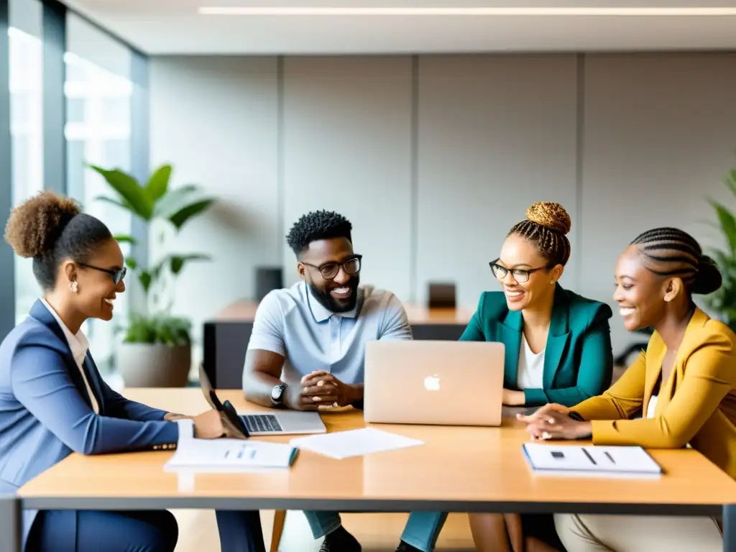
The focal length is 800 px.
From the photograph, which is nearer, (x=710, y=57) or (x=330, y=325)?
(x=330, y=325)

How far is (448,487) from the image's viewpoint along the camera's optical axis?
172 cm

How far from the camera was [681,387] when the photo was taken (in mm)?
2020

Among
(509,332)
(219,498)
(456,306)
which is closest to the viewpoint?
(219,498)

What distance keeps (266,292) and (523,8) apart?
9.15 feet

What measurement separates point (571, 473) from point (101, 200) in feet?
16.7

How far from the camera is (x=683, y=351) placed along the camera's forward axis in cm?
206

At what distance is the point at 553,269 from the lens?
255 cm

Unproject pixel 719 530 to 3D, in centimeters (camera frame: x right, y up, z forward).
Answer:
(84, -61, 191)

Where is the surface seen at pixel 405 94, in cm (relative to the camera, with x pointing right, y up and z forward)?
(30, 149, 655)

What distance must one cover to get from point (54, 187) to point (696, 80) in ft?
16.2

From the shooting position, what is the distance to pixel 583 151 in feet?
21.5

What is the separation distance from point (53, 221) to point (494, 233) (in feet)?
16.2

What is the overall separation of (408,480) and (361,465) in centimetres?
15

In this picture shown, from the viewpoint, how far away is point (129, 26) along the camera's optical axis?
18.4 ft

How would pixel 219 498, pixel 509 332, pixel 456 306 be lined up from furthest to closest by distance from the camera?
pixel 456 306 > pixel 509 332 > pixel 219 498

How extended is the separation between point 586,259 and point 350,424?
4.70 m

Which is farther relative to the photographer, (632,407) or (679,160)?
(679,160)

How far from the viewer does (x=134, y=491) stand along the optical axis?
167 centimetres

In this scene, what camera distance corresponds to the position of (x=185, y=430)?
1987 mm

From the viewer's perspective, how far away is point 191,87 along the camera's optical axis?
21.7ft

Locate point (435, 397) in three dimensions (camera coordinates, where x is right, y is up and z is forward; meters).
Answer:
(0.19, -0.34, 2.24)

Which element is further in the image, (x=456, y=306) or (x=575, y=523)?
(x=456, y=306)
